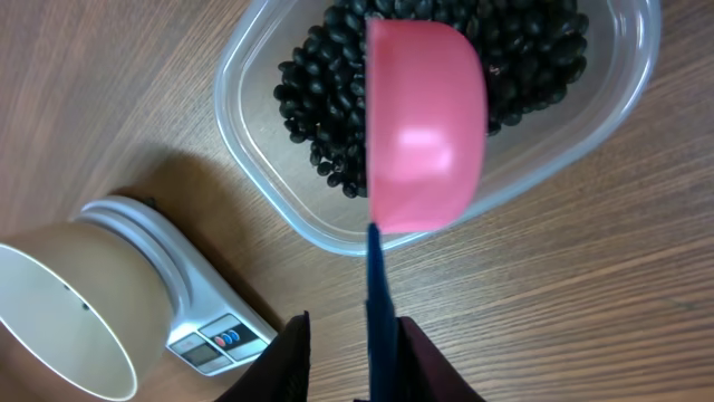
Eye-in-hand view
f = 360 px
Quick one: is the scale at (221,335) leftward of the tool tip? (Y/N)
Y
How far forward must the end effector still travel before its fingertips draw level with the scale, in inches?
7.8 inches
